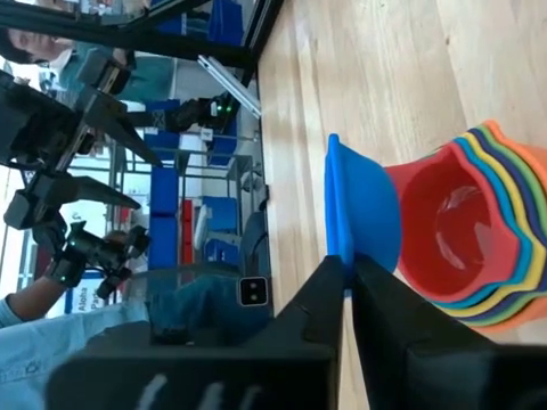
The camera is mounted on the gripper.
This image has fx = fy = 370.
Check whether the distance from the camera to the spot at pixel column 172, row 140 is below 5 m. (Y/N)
Y
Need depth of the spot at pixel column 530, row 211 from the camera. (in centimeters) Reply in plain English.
The camera sees the spot at pixel column 530, row 211 at a depth of 12.0 cm.
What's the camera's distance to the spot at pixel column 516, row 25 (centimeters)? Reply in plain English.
From where the picture was taken, the spot at pixel column 516, row 25 is about 19.0 cm away.
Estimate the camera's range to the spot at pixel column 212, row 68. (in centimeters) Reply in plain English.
Measured from the camera, the spot at pixel column 212, row 68 is 68.8 cm away.
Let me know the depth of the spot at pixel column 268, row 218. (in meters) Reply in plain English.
Along the camera's viewing axis, the spot at pixel column 268, row 218 is 0.616 m out.
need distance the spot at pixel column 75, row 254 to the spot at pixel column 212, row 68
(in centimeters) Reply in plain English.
Between the spot at pixel column 75, row 254 and the spot at pixel column 212, row 68, the distance is 55.0 cm.
